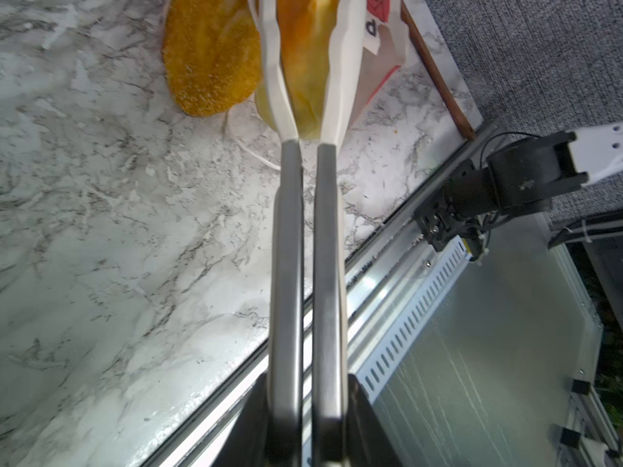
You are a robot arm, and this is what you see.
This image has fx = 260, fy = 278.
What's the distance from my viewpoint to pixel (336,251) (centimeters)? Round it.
About 7 centimeters.

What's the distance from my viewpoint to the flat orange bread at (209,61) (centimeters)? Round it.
About 22 centimeters.

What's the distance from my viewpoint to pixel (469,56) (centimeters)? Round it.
About 60 centimeters.

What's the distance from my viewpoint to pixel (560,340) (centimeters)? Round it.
About 57 centimeters.

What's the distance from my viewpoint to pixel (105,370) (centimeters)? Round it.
About 18 centimeters.

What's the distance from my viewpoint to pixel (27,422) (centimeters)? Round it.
About 16 centimeters.

